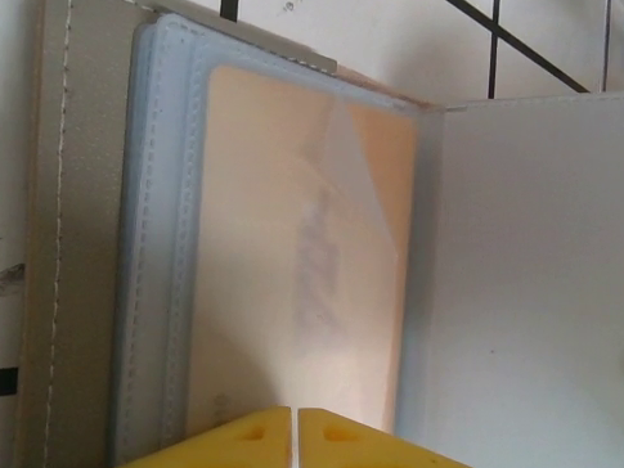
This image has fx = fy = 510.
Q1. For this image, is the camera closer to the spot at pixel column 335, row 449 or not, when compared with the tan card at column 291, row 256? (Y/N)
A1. Y

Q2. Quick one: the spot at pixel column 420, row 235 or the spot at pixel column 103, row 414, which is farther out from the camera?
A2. The spot at pixel column 420, row 235 is the more distant one.

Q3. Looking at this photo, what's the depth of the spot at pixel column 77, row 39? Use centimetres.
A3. Estimated at 7.3 cm.

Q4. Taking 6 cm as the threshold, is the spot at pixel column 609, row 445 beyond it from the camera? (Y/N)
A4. Y

